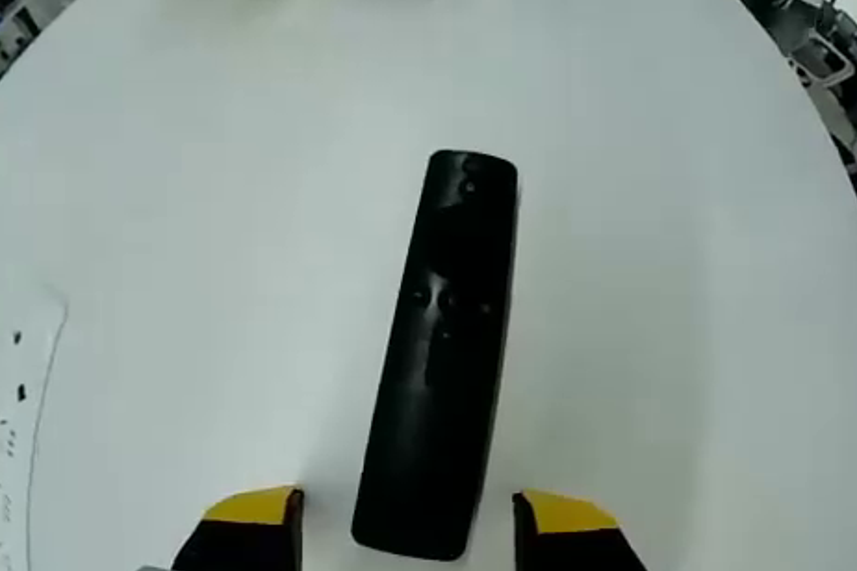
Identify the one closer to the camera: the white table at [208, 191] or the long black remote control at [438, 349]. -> long black remote control
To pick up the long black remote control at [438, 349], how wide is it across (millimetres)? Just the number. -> 40
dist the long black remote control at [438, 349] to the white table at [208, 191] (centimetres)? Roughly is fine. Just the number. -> 14
